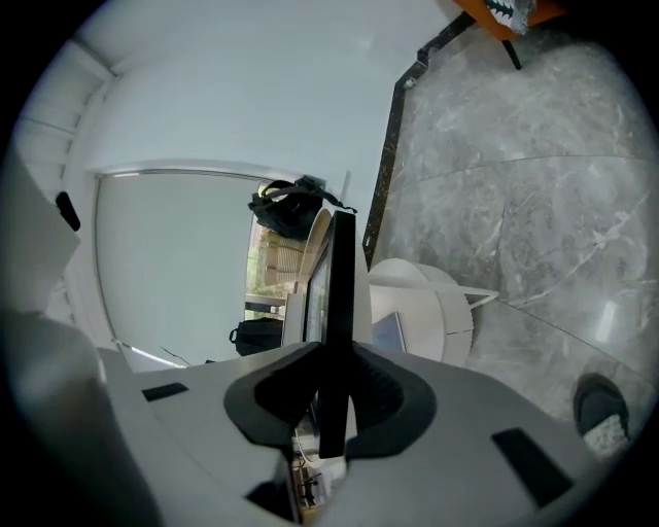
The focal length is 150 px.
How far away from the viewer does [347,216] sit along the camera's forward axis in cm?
11.3

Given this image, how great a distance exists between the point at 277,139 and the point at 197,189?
26.63 inches

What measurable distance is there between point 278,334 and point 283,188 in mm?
906

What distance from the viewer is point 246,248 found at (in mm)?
998

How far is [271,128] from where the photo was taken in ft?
2.23

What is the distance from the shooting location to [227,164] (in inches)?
28.41

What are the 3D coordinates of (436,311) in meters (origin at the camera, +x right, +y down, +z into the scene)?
(0.240, 0.106, 0.317)

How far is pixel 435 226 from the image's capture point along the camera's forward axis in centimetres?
56.0

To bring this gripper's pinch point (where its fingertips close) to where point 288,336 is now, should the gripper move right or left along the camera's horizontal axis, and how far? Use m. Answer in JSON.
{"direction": "left", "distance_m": 0.093}

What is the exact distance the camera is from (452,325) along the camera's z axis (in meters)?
0.31

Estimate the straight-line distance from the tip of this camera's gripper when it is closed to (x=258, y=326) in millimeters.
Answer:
1122

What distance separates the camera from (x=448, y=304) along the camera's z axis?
0.32 m

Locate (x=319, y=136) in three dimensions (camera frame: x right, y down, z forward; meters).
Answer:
(-0.077, -0.751, 0.751)

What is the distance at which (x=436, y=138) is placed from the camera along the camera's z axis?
0.55m

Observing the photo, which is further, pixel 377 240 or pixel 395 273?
pixel 377 240

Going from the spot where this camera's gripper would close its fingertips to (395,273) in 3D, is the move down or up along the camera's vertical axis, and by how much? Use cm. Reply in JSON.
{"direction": "up", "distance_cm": 2.9}

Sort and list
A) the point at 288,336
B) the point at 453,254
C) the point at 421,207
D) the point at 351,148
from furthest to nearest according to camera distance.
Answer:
the point at 351,148, the point at 421,207, the point at 453,254, the point at 288,336

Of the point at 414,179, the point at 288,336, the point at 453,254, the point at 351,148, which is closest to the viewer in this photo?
the point at 288,336

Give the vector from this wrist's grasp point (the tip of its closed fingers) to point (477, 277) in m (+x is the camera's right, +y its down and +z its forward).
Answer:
(0.449, -0.017, 0.270)

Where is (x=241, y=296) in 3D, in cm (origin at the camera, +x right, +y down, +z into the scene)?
(-68.2, 23.3, 105.6)

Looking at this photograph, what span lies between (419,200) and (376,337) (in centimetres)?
64.0

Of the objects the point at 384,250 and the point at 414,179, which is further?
the point at 384,250

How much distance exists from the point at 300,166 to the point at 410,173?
24.04 inches

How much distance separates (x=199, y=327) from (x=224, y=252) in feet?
2.34

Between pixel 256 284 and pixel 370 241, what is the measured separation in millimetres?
898

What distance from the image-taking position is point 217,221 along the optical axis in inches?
35.90

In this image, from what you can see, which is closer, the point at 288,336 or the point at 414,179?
the point at 288,336
